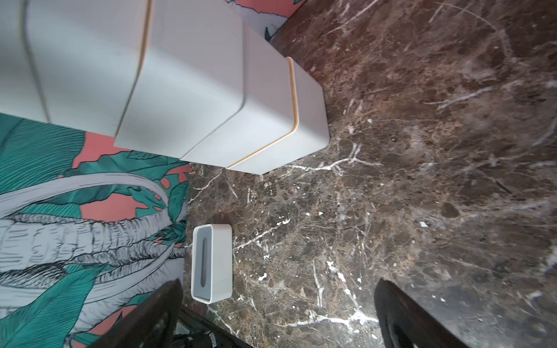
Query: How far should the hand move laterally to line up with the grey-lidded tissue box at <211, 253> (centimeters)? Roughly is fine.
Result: 16 to the left
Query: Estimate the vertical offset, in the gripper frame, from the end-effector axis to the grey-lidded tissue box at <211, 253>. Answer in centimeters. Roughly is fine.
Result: 29 down
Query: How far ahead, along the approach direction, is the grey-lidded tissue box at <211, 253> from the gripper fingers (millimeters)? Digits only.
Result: 301
